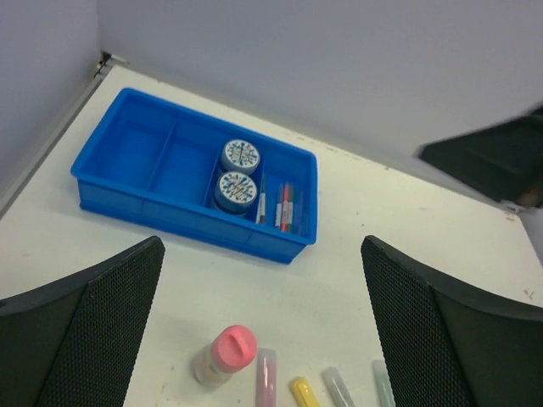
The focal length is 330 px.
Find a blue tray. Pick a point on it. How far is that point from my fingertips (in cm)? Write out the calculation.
Where the fingertips would meet: at (258, 260), depth ≈ 14.8 cm
Blue tray: at (144, 170), depth ≈ 54.8 cm
Ahead = object depth − fingertip depth = 54.8 − 14.8 = 40.0 cm
Right of the fingertips ≈ -21.2 cm
Down from the fingertips ≈ -8.4 cm
Distance = √(ahead² + right² + down²) = √(40.0² + (-21.2)² + (-8.4)²) = 46.0 cm
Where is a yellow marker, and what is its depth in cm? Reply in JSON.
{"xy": [300, 389], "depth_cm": 43.7}
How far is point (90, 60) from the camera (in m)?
0.659
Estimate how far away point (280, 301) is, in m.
0.513
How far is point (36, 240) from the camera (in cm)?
43.1
